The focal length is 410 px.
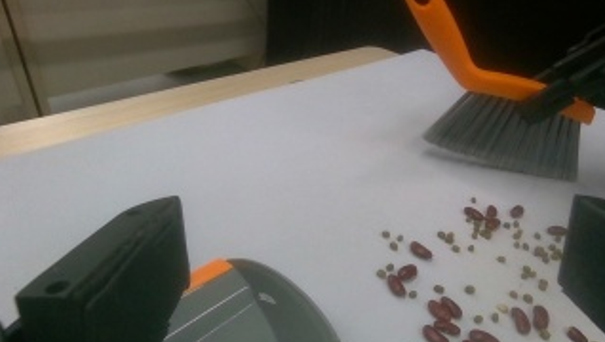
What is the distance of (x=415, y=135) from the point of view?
1.367ft

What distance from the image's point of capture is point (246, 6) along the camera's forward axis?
5.554 ft

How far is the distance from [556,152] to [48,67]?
1422mm

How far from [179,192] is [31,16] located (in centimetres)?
124.5

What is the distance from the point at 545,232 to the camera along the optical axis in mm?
295

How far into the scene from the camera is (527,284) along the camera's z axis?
251 millimetres

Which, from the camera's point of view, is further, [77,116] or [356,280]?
[77,116]

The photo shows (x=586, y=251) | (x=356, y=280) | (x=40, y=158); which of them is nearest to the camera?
(x=586, y=251)

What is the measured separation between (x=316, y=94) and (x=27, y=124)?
0.29 metres

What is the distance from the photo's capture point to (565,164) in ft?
1.25

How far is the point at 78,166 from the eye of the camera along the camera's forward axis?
0.33 m

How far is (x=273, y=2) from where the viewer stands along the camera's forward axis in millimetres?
1557

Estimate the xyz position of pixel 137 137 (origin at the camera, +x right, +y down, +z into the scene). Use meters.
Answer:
(-0.141, -0.028, 0.369)

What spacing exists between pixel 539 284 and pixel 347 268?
0.12 meters

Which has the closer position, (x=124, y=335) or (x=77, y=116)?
(x=124, y=335)

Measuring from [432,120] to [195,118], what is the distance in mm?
250

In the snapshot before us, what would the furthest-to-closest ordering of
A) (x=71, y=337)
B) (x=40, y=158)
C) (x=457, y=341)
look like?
(x=40, y=158) > (x=457, y=341) > (x=71, y=337)

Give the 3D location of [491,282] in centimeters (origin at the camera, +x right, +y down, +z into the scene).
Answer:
(12.0, 7.1, 25.0)

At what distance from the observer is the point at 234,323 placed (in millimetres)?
213

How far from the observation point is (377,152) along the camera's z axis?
38.1cm

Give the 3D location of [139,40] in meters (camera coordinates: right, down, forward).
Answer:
(-0.558, -0.449, 1.486)

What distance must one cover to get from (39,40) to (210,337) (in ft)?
4.53
